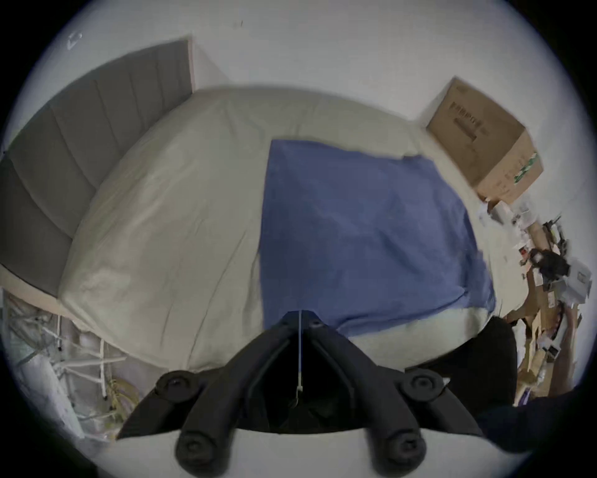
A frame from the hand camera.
**Question:** Depth of the spot at pixel (350, 345) from the viewer (centimeters)?
**Answer:** Close to 7 cm.

**Question:** What is the distance between the camera and the spot at pixel (281, 249) (centimeters)?
**Answer:** Approximately 28 cm.

**Question:** Hey, which is nearer the camera, the spot at pixel (226, 239) or the spot at pixel (336, 347)?
**Answer:** Should be the spot at pixel (336, 347).

**Question:** How far is the spot at pixel (350, 345) away from the spot at pixel (409, 348) (centimeters)?
**Answer:** It's about 26 cm.

**Question:** Estimate the distance from the camera to the spot at pixel (176, 232). Report lengths in centimeters.
**Answer:** 26 cm from the camera.

**Question:** If I drew a straight line from the spot at pixel (198, 349) to the spot at pixel (281, 249), how long would it be (centimeters)?
**Answer:** They're about 19 cm apart.

**Question:** Say the depth of the spot at pixel (409, 348). Report lengths in centimeters.
**Answer:** About 23 cm from the camera.

